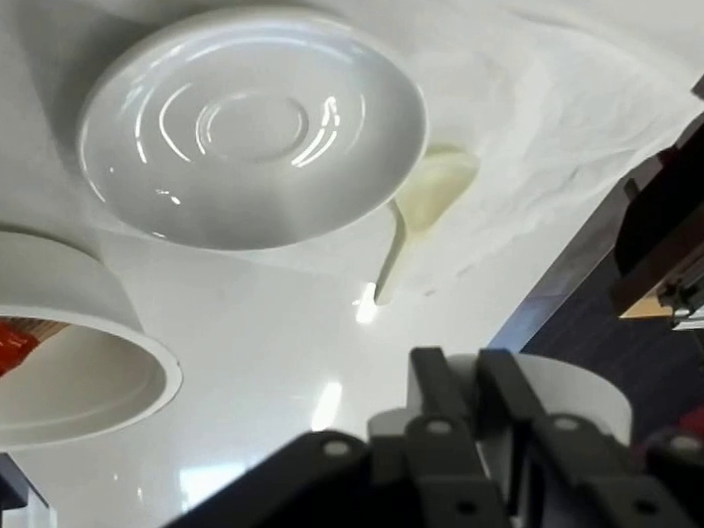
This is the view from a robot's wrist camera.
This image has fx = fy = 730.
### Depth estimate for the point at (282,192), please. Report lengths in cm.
28.4 centimeters

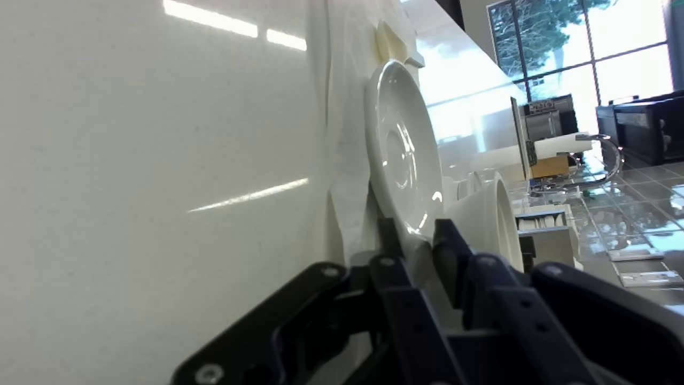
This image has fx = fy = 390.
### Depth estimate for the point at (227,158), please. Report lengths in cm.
12.6 centimeters

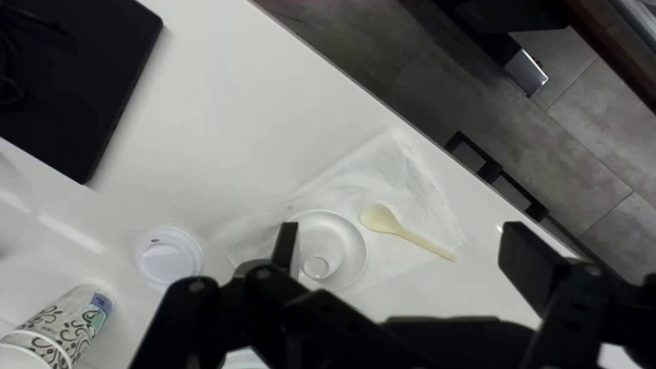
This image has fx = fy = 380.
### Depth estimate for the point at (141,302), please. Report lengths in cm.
54.7 centimeters

